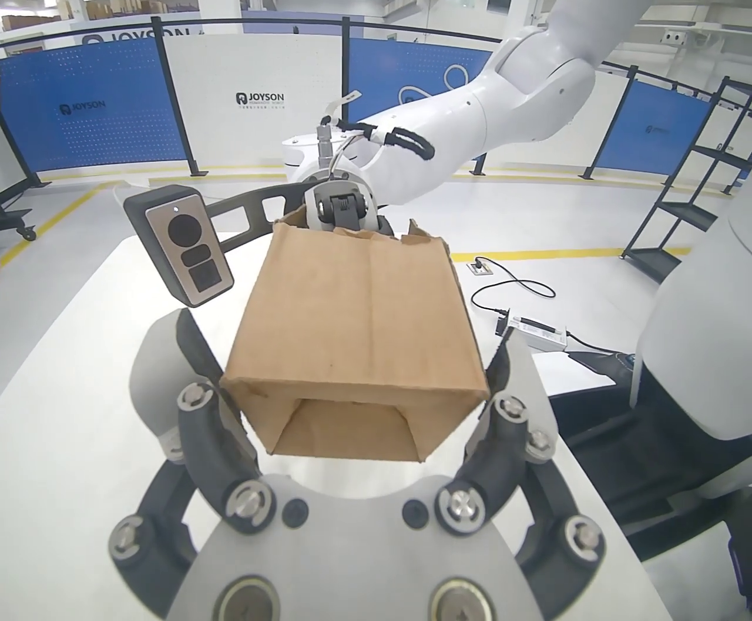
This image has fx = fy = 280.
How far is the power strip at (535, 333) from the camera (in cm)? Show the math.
Physical size: about 28.5 cm
Endpoints: (497, 323), (567, 342)
Size in the image = sqrt((567 - 497)^2 + (342 - 323)^2) = 73 px
Distance from the camera = focal length * physical size / size in the image = 280 * 28.5 / 73 = 109.3 cm
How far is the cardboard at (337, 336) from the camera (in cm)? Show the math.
Physical size: about 8.0 cm
Endpoints: (239, 325), (478, 354)
Size in the image = sqrt((478 - 239)^2 + (354 - 325)^2) = 241 px
Distance from the camera = focal length * physical size / size in the image = 280 * 8.0 / 241 = 9.3 cm
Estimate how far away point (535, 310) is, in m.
1.401
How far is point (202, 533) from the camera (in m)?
0.207
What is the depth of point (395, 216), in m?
2.214
